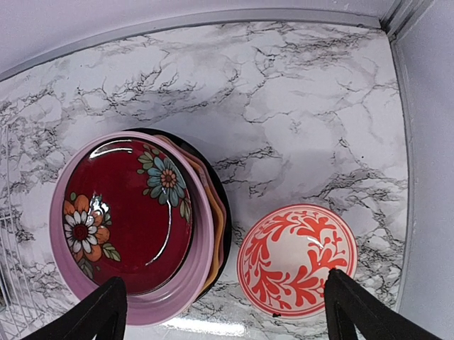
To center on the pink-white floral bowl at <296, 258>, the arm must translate right.
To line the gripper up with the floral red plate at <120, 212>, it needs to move 10.5cm left.
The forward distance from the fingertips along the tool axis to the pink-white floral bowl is 11.4cm.
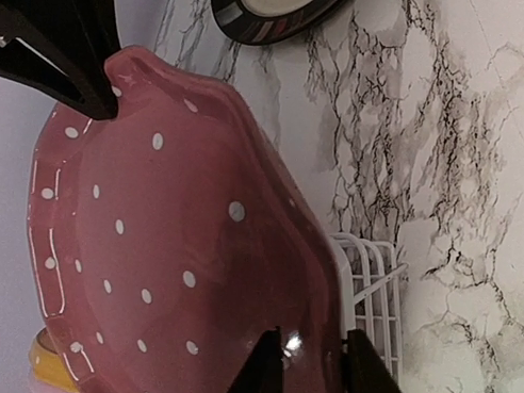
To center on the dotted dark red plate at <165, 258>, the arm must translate left.
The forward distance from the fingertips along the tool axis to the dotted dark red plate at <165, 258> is 3.7cm.
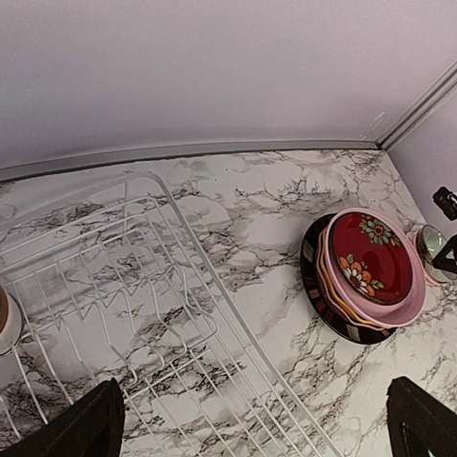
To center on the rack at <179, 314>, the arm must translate left.
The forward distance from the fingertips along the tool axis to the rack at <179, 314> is 24.2cm.
